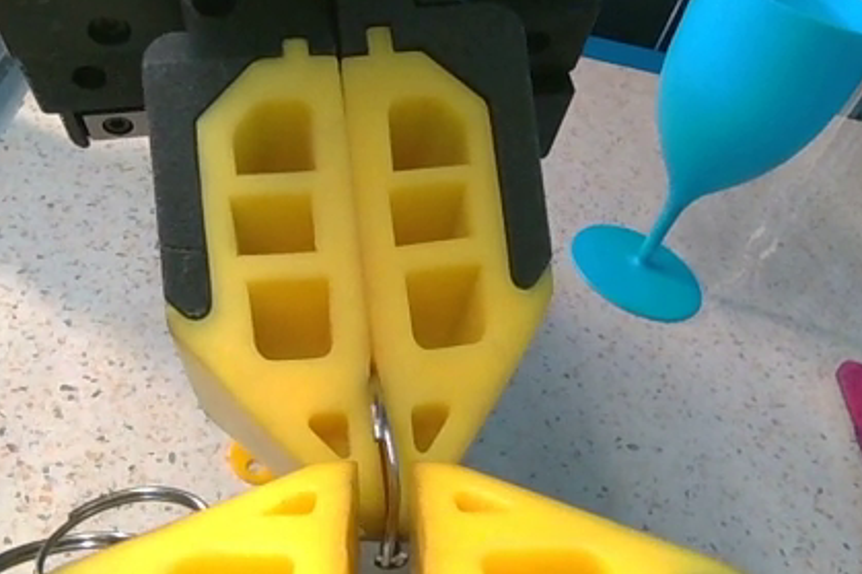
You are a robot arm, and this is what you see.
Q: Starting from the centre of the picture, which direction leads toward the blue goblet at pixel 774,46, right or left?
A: right
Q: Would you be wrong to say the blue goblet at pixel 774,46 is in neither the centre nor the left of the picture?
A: no
